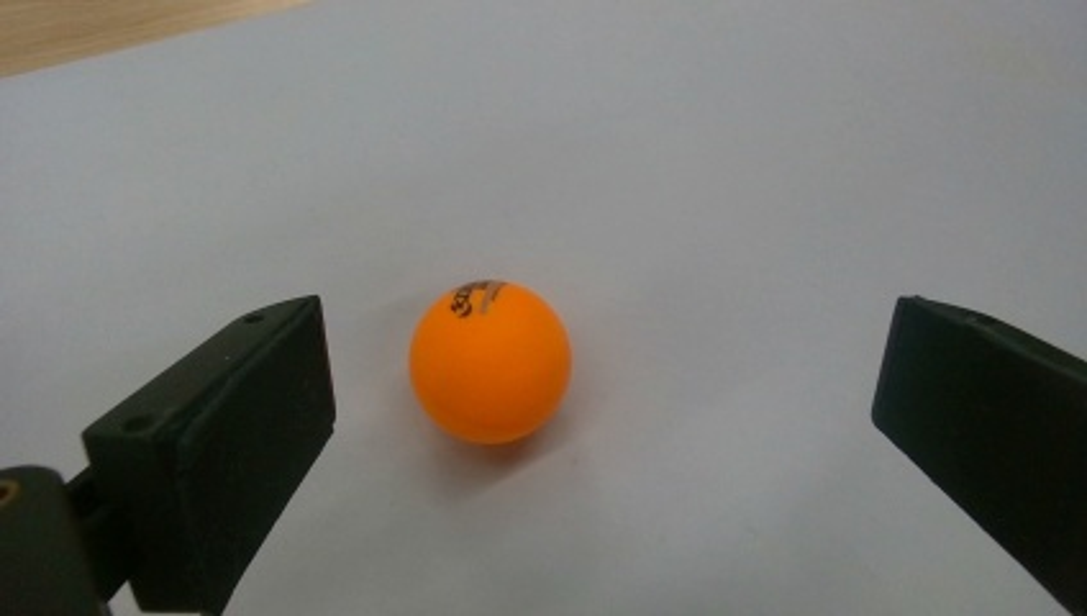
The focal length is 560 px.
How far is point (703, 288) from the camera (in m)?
0.184
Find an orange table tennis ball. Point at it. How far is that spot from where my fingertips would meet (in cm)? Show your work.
Where the fingertips would meet: at (593, 318), depth: about 11.2 cm
Orange table tennis ball: at (488, 363), depth: about 12.4 cm
Ahead = object depth - fingertip depth = 12.4 - 11.2 = 1.2 cm
Right of the fingertips: about -2.2 cm
Down from the fingertips: about 1.0 cm
Distance = sqrt(ahead^2 + right^2 + down^2) = sqrt(1.2^2 + (-2.2)^2 + 1.0^2) = 2.7 cm
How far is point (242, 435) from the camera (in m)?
0.068
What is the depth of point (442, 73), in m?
0.217
